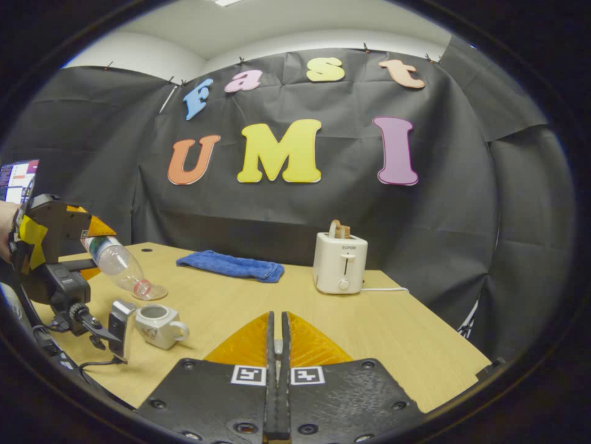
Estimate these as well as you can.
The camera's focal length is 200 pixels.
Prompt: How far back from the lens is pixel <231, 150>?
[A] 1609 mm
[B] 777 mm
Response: [B] 777 mm

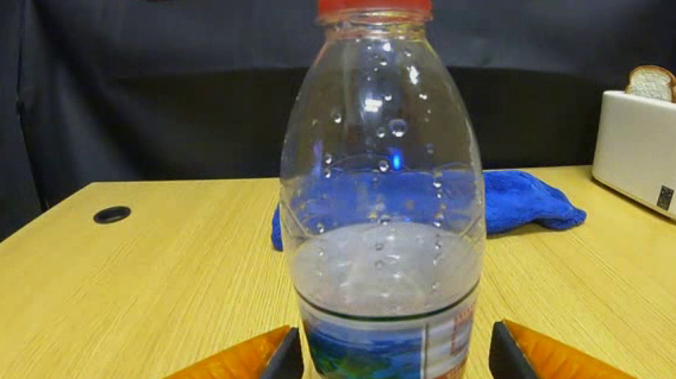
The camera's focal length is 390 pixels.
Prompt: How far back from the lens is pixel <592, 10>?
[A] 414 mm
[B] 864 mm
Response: [A] 414 mm

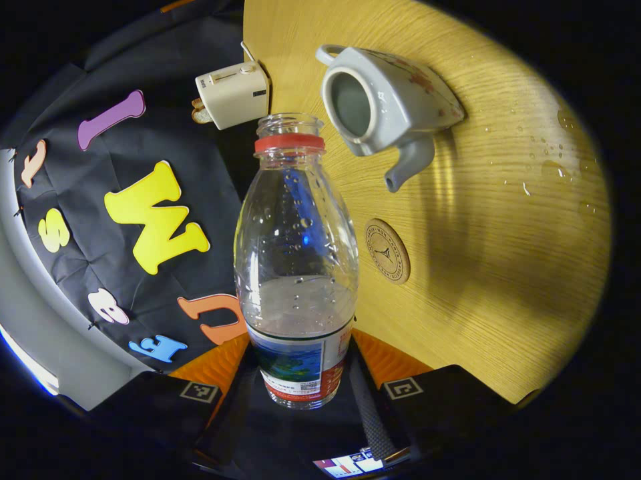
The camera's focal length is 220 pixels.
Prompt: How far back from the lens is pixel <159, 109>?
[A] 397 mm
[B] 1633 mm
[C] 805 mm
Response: [A] 397 mm

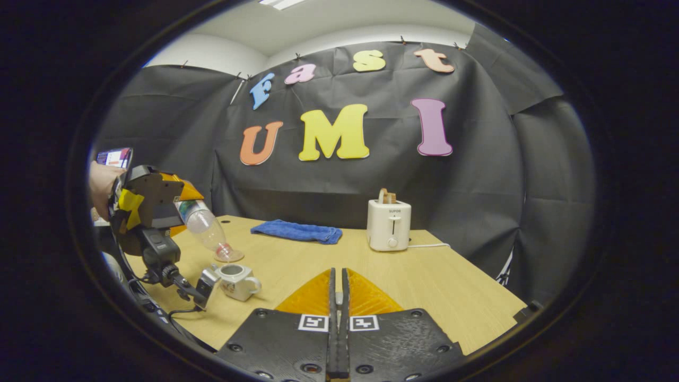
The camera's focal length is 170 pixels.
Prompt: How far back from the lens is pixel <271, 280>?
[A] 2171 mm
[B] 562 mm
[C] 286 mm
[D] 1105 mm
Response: [C] 286 mm

